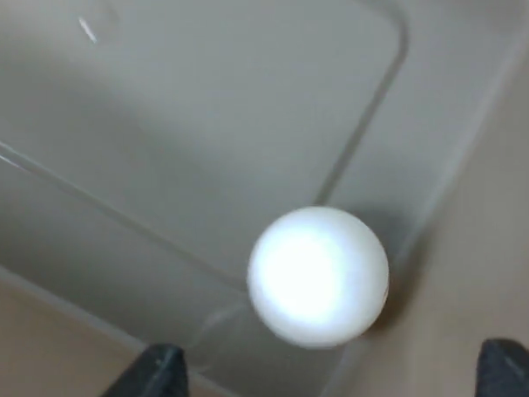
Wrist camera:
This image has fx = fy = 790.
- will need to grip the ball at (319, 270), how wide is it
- about 1.5 in
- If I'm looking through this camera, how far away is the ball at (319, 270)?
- about 8.3 in
